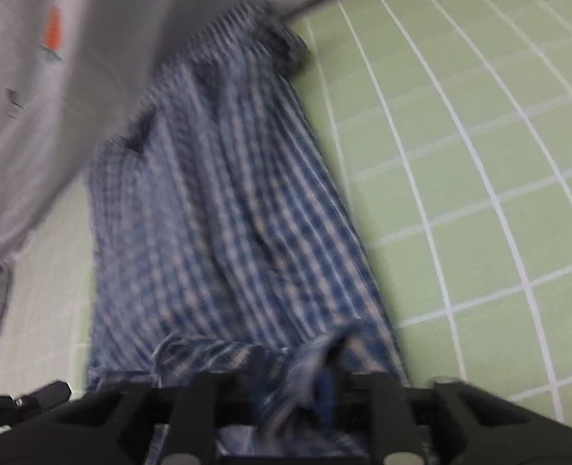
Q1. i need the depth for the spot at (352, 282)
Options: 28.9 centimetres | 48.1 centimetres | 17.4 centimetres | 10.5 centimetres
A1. 17.4 centimetres

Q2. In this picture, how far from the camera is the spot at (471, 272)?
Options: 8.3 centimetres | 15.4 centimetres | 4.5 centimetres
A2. 15.4 centimetres

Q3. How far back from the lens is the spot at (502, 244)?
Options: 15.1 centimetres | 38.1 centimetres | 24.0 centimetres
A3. 15.1 centimetres

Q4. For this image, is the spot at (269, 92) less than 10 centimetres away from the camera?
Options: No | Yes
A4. No

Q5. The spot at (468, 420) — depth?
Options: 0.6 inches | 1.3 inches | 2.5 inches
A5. 2.5 inches

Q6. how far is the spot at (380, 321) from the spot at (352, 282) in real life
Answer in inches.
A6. 1.0 inches.

